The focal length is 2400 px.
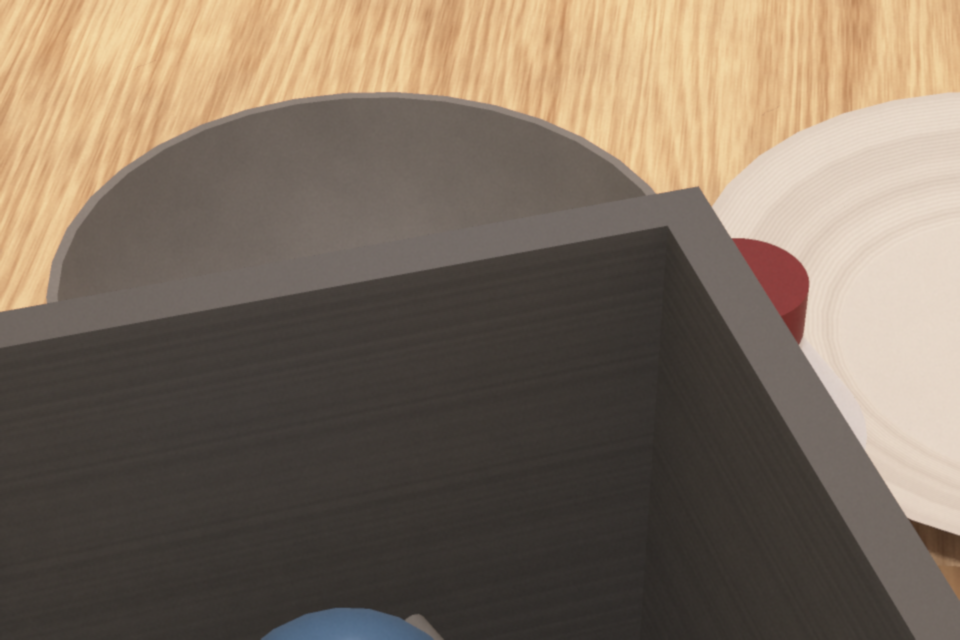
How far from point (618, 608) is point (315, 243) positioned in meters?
0.279

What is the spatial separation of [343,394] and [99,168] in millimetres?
405

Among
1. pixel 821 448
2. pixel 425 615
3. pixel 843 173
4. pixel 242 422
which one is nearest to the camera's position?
pixel 821 448

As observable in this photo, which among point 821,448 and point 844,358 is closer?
point 821,448

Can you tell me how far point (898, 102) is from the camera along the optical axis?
2.632 ft

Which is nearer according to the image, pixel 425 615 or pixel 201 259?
pixel 425 615

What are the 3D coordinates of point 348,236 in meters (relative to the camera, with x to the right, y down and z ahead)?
(-0.040, -0.026, 0.737)

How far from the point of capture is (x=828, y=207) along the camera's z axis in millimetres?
773

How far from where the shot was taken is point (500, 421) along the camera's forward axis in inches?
17.26

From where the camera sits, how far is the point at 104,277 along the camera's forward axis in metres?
0.688

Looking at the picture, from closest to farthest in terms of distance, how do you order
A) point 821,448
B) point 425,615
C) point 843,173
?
point 821,448 < point 425,615 < point 843,173

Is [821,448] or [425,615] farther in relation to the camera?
[425,615]

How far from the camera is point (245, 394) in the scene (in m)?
0.416

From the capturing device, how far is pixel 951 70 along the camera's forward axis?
33.75 inches

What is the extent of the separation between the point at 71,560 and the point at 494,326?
86mm

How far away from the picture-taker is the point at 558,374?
1.428ft

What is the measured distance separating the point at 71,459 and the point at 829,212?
40.6 centimetres

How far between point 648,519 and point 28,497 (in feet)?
0.399

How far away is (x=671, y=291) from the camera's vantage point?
42.6 centimetres

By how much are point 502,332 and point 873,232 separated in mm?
369

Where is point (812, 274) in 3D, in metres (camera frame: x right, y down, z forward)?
(0.104, -0.014, 0.753)

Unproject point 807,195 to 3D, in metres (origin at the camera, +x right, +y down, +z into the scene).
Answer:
(0.105, -0.040, 0.773)

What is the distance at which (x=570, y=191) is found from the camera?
0.715 meters
